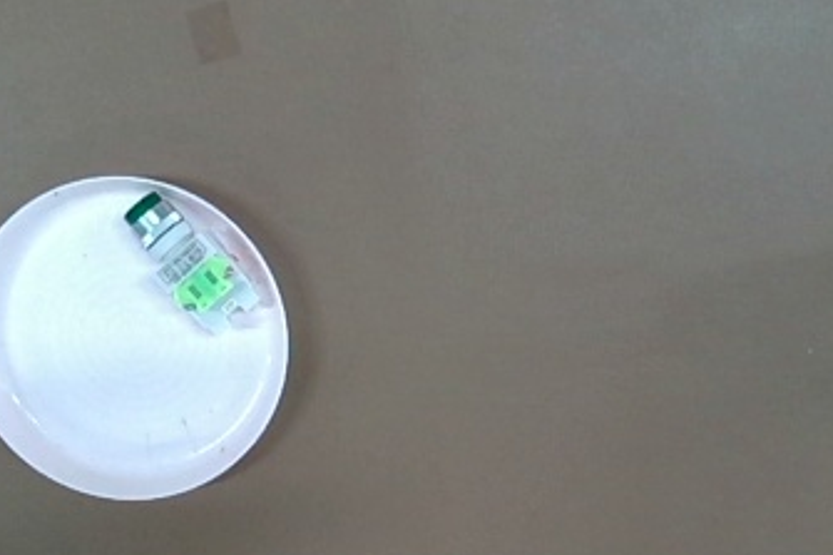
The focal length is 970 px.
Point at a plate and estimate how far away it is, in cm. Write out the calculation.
Pixel: (125, 401)
Endpoints: (125, 177), (125, 499)
Apparent span = 499 - 177 = 322 px
Physical span ~ 18.4 cm
Distance from the camera = focal length * physical span / apparent span = 970 * 18.4 / 322 = 55.4 cm
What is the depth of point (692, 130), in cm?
52.5
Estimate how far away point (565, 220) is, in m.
0.54
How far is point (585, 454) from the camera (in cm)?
55.8
